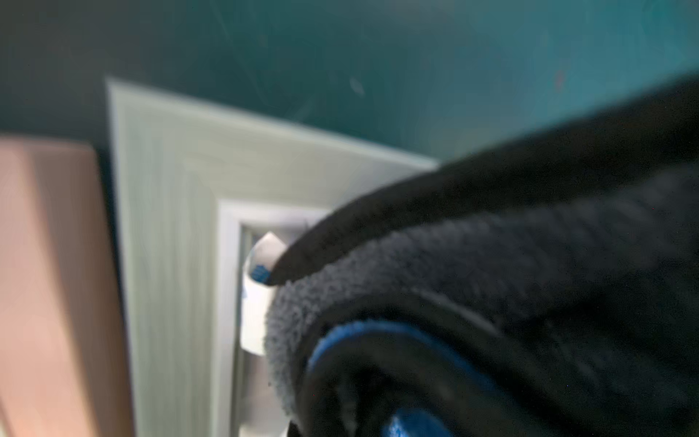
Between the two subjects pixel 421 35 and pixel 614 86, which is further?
pixel 614 86

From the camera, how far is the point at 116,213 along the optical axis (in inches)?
2.49

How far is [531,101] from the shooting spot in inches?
3.92

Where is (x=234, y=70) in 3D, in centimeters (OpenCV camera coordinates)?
(-2.9, -3.7, 6.3)

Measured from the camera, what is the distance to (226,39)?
6.0 cm

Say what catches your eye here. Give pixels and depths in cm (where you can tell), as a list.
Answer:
- teal tabletop (377, 57): 7.4 cm
- dark grey-black plush cloth (492, 288)

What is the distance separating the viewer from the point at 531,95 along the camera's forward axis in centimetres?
9.8

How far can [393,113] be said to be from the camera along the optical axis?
0.266ft

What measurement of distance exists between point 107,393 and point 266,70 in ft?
0.287

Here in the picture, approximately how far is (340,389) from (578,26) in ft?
0.487

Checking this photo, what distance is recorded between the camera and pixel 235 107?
6.5cm

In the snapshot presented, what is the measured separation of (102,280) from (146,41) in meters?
0.054

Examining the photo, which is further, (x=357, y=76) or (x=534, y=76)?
(x=534, y=76)

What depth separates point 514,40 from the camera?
0.289 feet

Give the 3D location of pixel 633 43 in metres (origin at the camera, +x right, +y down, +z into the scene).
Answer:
(0.128, -0.076, 0.109)

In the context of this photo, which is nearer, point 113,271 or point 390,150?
point 113,271

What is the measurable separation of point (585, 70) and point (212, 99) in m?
0.147

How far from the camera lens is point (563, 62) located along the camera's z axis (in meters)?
0.099
